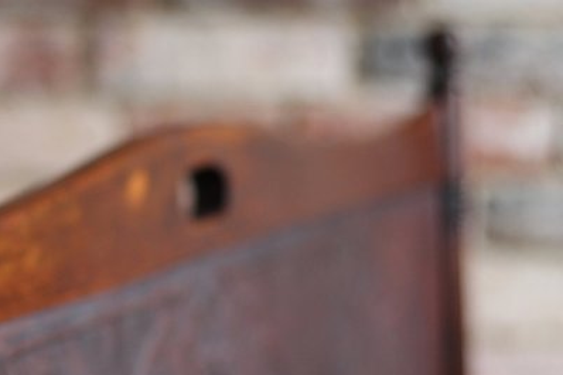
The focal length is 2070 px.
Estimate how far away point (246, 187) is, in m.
1.234
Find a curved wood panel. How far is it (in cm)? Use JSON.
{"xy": [139, 220], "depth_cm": 110.6}
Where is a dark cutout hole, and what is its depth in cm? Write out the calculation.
Location: (208, 191)
Endpoints: (207, 217), (208, 166)
Apparent size = √((208 - 207)² + (217 - 166)²) = 51 px
Physical size ≈ 3.0 cm
Distance from the camera = focal length · physical size / apparent size = 2070 · 3.0 / 51 = 121.8 cm
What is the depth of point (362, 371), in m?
1.416
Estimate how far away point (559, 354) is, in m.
1.898
